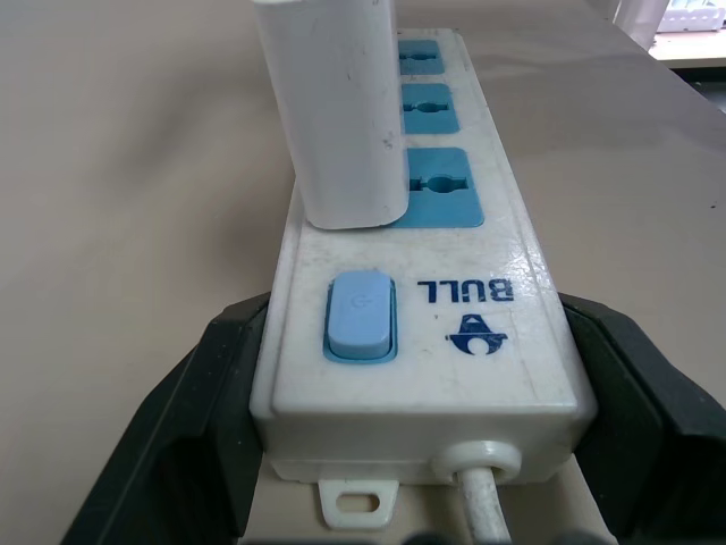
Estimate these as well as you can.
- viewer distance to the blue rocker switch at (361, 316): 8.1 cm
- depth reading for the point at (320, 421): 7.3 cm
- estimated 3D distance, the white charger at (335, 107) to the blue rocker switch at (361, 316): 3.8 cm
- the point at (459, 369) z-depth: 7.7 cm
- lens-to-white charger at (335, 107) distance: 8.0 cm
